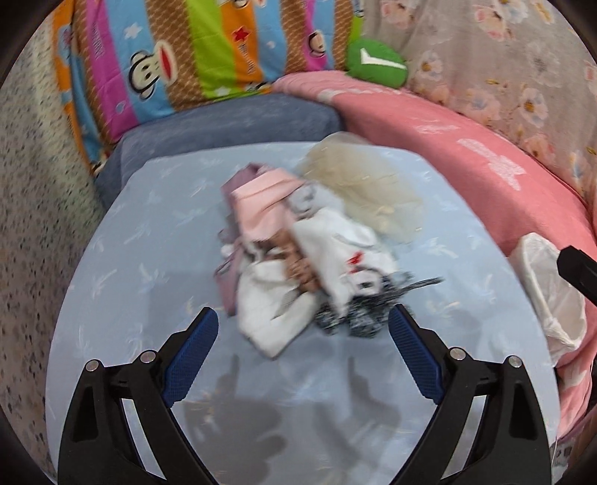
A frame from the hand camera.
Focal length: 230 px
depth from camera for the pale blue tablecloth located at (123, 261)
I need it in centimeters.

Roughly 23.6 centimeters from the viewpoint.

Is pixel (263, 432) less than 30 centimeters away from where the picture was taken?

Yes.

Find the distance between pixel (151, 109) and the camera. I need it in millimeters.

Approximately 588 millimeters.

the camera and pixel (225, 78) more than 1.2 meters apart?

No.

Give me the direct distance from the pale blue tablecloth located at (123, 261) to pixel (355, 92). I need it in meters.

~0.871 meters

